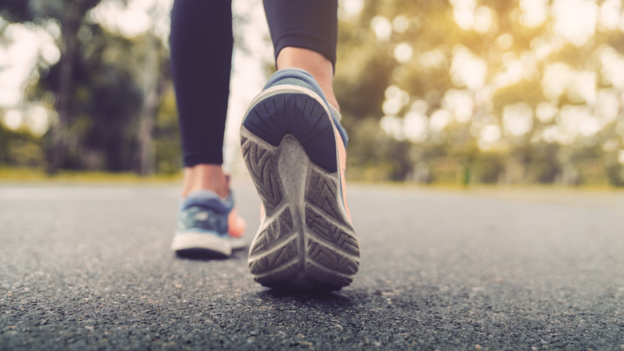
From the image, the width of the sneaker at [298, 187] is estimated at 90 mm.
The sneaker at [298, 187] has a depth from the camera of 592 mm.
